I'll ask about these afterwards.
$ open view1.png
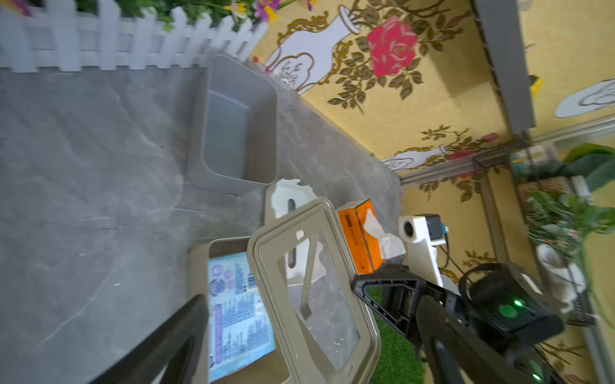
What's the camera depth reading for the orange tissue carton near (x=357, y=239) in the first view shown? 50.6 cm
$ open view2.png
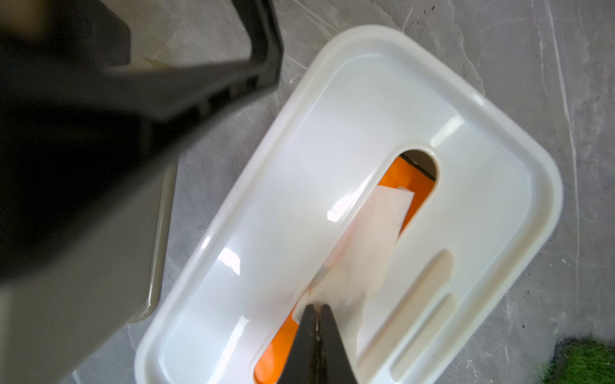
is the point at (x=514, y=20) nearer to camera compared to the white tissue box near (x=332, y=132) no
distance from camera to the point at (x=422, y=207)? 11.2 cm
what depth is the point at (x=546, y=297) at 24.2 cm
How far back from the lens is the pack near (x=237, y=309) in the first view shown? 29.6 cm
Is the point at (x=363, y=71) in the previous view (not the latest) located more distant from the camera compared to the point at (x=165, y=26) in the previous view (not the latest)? yes
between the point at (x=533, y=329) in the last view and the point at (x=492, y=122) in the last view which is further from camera the point at (x=533, y=329) in the last view
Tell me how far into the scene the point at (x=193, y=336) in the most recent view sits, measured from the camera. 11.1 cm
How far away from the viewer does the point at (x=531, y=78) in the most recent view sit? 21.3 cm
